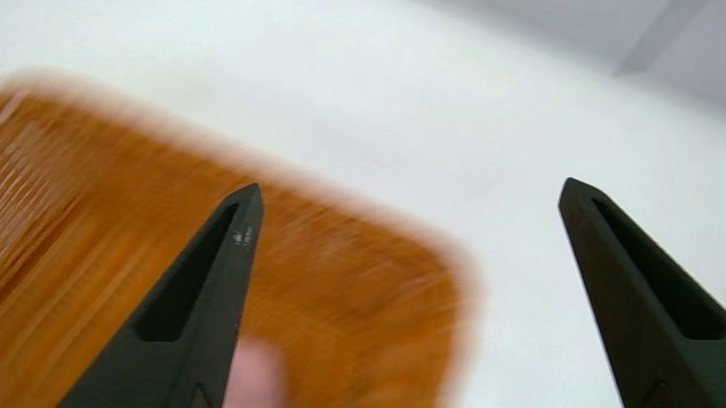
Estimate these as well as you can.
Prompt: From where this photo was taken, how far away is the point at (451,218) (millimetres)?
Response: 339 millimetres.

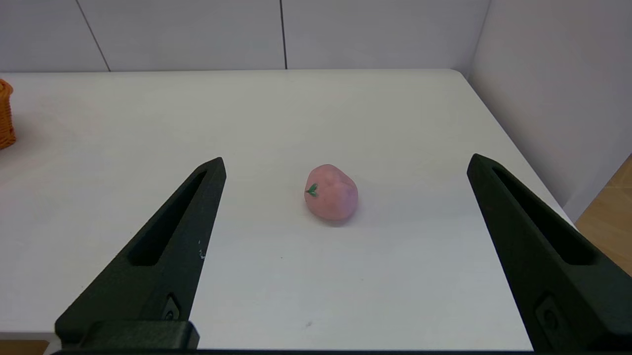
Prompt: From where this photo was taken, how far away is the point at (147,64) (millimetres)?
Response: 681 millimetres.

